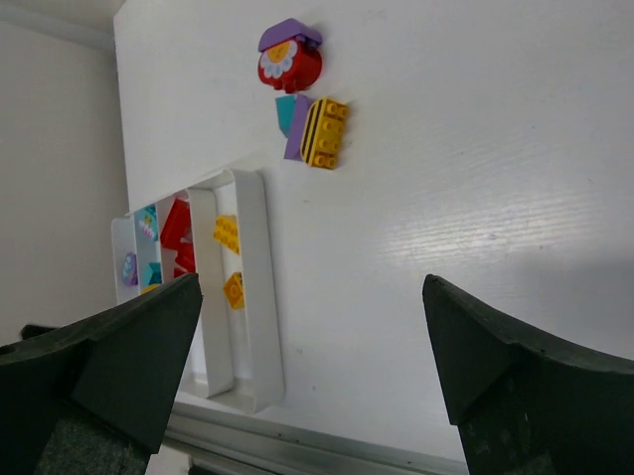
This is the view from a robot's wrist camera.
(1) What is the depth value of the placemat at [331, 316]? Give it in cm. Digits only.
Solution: no placemat visible
